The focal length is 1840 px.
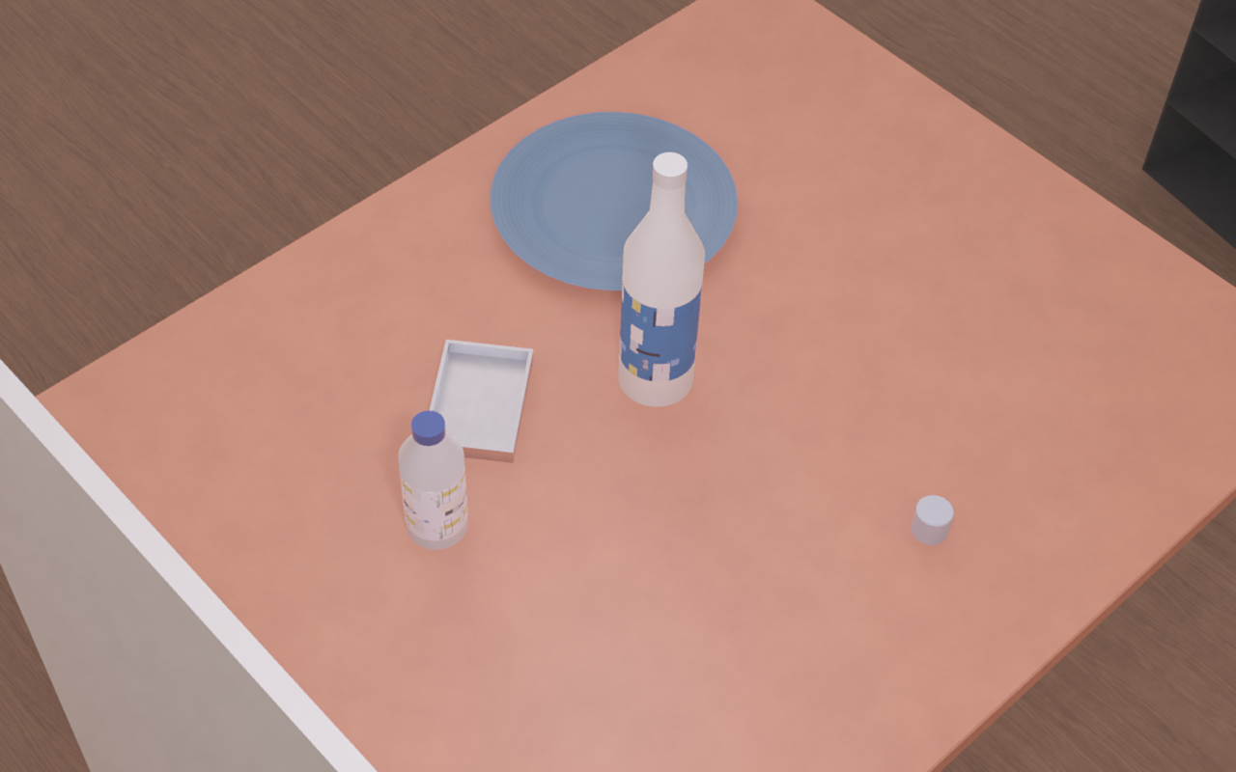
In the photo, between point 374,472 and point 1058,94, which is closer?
point 374,472

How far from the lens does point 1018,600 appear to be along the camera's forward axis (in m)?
1.712

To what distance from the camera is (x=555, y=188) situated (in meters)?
2.021

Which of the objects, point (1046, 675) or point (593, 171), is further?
point (1046, 675)

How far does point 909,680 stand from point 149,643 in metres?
0.667

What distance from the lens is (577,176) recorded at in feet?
6.672

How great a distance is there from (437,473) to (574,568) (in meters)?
0.170

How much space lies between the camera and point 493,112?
3320 mm

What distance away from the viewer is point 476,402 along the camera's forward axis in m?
1.835

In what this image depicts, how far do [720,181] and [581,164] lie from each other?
6.15 inches

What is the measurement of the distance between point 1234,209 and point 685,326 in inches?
70.34

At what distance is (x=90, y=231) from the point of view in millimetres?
3115

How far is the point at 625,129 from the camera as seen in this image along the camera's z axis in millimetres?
2070

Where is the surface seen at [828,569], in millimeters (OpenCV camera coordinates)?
(198, 172, 1727)

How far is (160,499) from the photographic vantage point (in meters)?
1.757

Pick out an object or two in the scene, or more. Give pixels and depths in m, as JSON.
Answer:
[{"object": "tray", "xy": [483, 397], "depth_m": 1.840}, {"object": "plate", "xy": [602, 193], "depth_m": 2.018}]

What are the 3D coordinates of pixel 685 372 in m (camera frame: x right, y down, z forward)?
(0.066, -0.013, 1.817)

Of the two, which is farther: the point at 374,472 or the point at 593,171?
the point at 593,171
